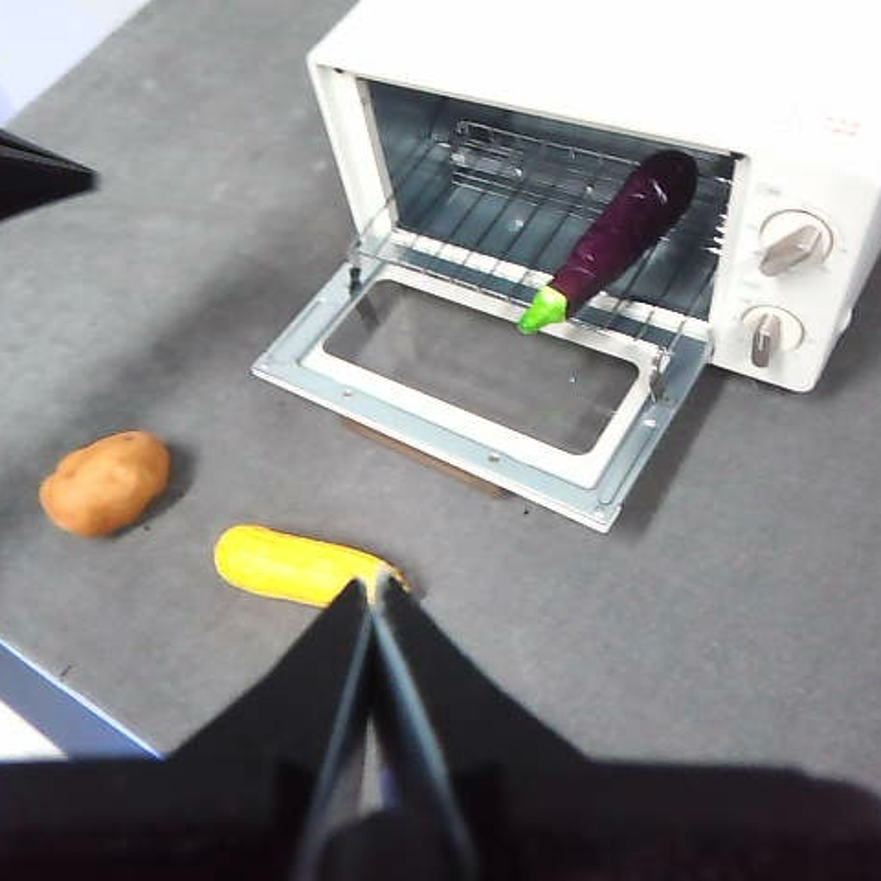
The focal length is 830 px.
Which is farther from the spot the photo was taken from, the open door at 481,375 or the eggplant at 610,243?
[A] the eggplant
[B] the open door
[B] the open door
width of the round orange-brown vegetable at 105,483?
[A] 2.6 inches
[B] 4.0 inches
[A] 2.6 inches
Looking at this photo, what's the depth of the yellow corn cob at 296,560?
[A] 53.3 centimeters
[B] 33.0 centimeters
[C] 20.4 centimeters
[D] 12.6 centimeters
[A] 53.3 centimeters
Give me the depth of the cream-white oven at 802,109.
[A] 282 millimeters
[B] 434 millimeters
[B] 434 millimeters
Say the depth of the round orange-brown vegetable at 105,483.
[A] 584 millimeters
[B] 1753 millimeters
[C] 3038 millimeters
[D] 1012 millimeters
[A] 584 millimeters
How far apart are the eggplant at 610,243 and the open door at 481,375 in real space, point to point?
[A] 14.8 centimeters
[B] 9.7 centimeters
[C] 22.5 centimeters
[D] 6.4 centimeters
[A] 14.8 centimeters
